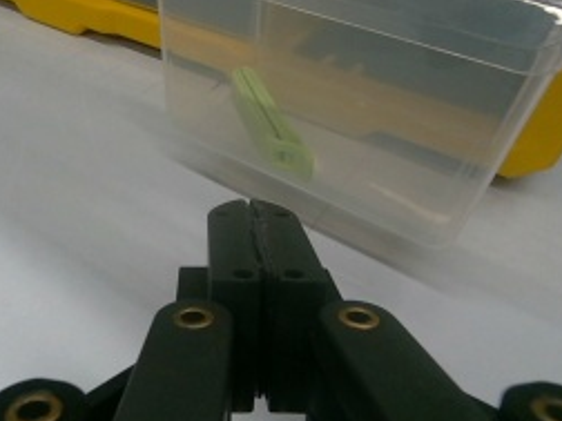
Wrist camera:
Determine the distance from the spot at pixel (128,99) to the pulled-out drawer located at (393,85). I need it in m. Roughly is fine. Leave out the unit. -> 0.16
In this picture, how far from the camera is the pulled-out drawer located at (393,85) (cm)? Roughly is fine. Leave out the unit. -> 13
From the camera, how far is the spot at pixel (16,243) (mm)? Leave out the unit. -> 169
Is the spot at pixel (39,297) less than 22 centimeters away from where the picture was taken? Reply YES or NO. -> YES
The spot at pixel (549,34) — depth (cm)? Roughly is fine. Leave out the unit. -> 10
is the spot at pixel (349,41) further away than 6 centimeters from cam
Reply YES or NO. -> YES
